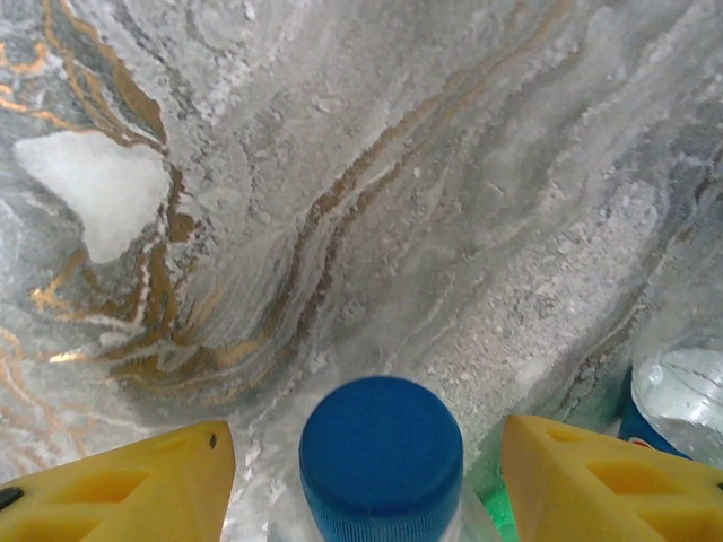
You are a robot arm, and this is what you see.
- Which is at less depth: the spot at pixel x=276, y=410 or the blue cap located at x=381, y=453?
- Looks like the blue cap located at x=381, y=453.
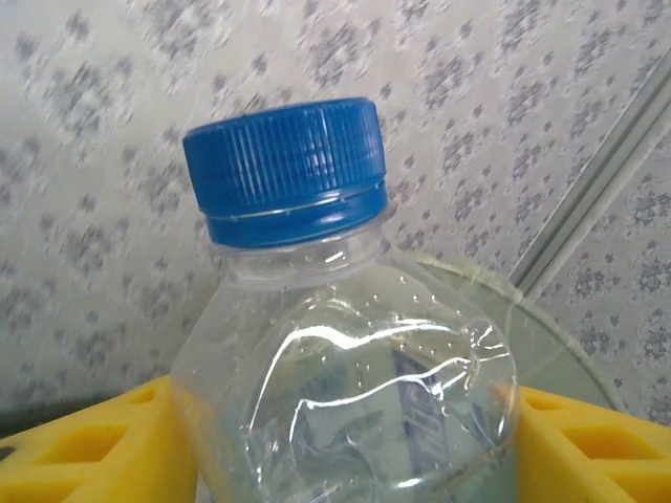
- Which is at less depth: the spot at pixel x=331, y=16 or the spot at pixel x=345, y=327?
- Looks like the spot at pixel x=345, y=327.
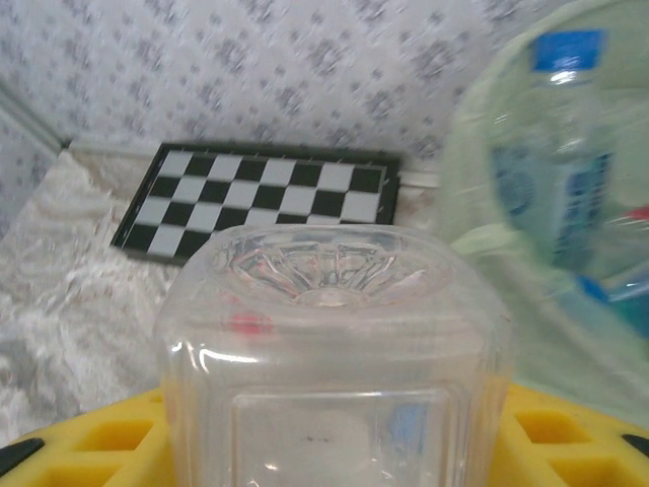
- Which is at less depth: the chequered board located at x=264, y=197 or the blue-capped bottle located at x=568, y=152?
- Looks like the blue-capped bottle.
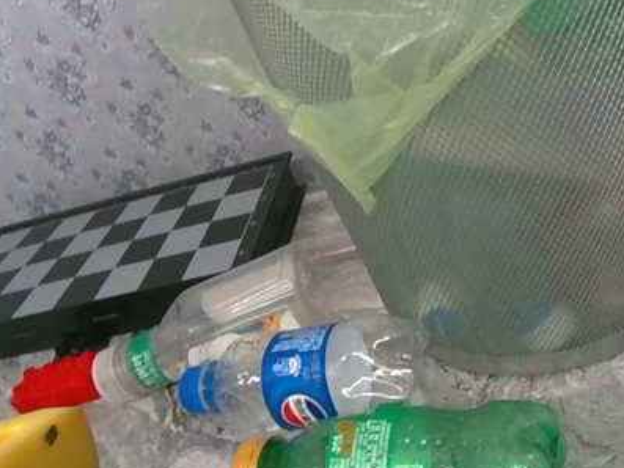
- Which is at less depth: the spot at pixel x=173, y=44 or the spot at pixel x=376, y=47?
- Looks like the spot at pixel x=376, y=47.
